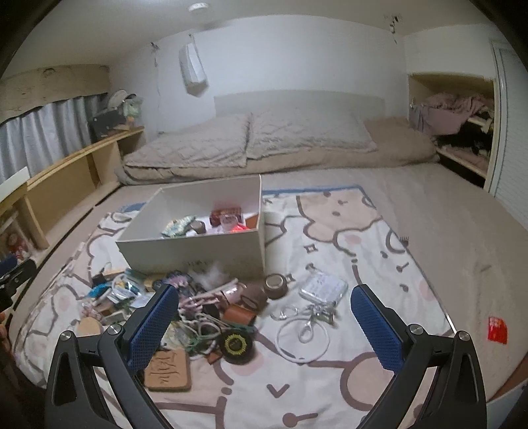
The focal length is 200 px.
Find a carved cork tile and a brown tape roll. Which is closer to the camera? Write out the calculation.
Carved cork tile: pixel (168, 370), depth ≈ 21.0 cm
Brown tape roll: pixel (276, 285), depth ≈ 33.2 cm
Compare the depths: 21.0 < 33.2
Closer: carved cork tile
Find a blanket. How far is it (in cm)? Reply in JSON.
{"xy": [346, 257], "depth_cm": 39.4}
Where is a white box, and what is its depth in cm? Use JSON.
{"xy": [198, 252], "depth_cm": 34.4}
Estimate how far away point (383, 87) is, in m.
0.987
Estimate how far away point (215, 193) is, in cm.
55.9
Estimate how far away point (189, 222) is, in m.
0.532
